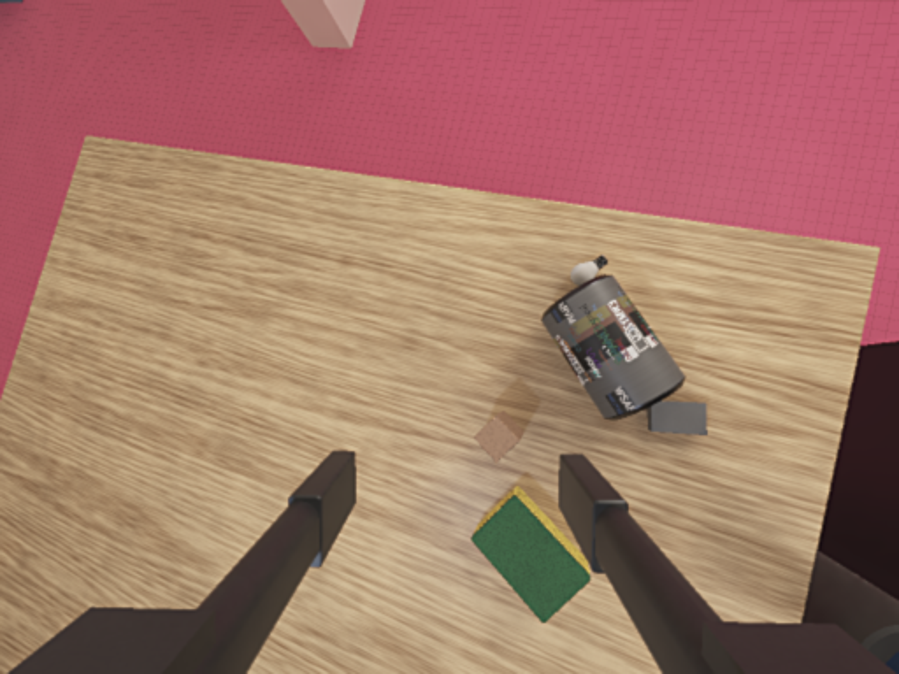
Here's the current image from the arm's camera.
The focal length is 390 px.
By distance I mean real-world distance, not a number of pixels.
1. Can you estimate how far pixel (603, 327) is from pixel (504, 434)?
12.0cm.
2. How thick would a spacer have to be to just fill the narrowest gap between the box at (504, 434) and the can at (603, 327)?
7.0cm.
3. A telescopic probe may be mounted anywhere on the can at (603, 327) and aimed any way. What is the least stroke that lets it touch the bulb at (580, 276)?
0.6cm.
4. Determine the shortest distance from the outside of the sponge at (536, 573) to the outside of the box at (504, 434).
3.6cm.
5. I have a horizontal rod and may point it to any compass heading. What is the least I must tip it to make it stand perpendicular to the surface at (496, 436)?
89°.
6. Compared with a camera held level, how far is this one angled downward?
74°.
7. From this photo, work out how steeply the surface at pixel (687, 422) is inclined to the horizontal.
0°.
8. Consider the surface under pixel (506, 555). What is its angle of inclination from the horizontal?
0°.
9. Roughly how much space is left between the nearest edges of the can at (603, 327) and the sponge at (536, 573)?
10.5cm.
